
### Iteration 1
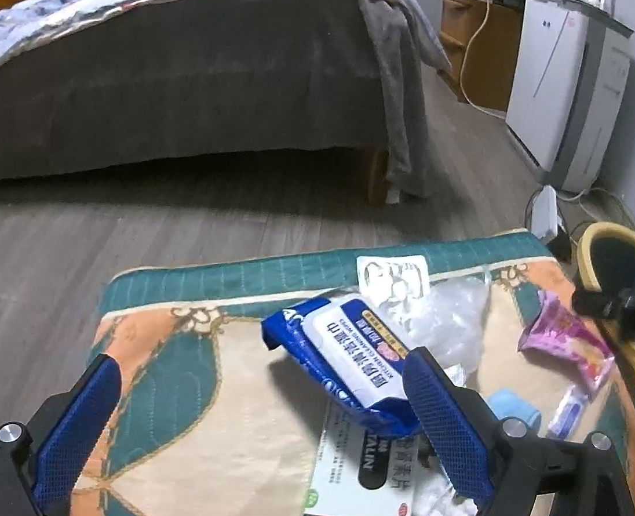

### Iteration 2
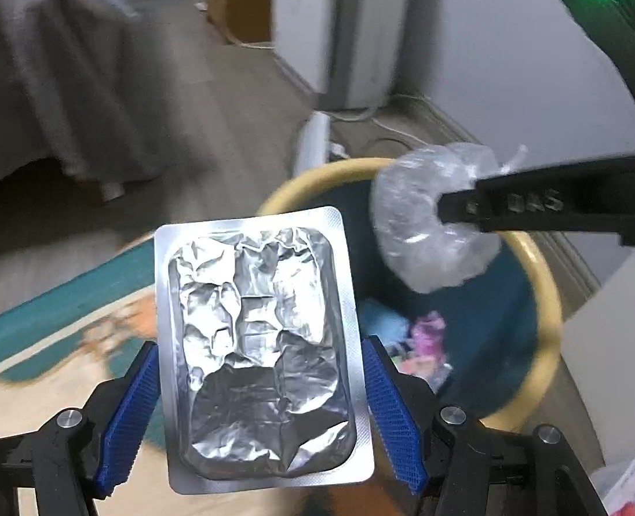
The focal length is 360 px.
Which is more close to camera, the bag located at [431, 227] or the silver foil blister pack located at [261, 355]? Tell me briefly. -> I'd say the silver foil blister pack.
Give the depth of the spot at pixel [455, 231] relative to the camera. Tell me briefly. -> Depth: 16.6 centimeters.
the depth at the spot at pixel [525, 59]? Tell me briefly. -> About 56.4 centimeters.
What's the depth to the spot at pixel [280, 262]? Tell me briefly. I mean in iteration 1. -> Roughly 35.0 centimeters from the viewpoint.
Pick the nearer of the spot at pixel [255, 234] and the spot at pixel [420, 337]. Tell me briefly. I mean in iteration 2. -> The spot at pixel [255, 234] is nearer.
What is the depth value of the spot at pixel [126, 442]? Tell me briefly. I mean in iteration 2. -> The depth is 7.1 centimeters.
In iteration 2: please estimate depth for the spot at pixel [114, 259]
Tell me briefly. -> The camera is 24.7 centimeters from the spot at pixel [114, 259].
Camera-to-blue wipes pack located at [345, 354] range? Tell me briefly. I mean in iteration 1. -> 23.3 centimeters.
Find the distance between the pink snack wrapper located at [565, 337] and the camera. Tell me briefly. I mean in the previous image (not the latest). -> Around 27.9 centimeters.
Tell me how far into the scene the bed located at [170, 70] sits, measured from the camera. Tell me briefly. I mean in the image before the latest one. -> Its depth is about 62.7 centimeters.
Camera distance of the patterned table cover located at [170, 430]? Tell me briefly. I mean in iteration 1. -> Close to 23.3 centimeters.
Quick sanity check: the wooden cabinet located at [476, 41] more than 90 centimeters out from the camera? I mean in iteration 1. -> yep
